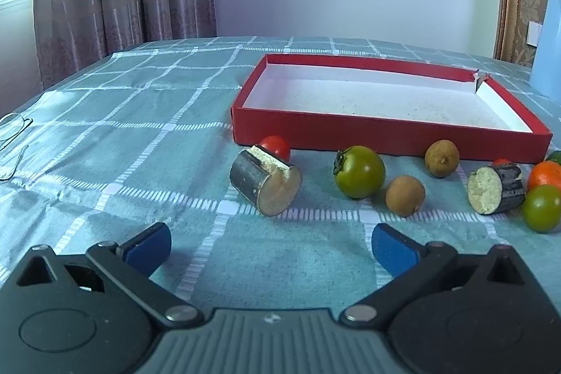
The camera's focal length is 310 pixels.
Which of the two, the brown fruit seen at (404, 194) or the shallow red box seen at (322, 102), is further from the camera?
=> It's the shallow red box.
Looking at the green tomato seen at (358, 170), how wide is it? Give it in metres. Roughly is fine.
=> It measures about 0.03 metres.
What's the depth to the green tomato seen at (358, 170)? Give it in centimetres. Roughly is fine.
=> 19 centimetres, roughly.
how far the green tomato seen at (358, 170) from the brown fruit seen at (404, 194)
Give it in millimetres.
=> Somewhere around 33 millimetres.
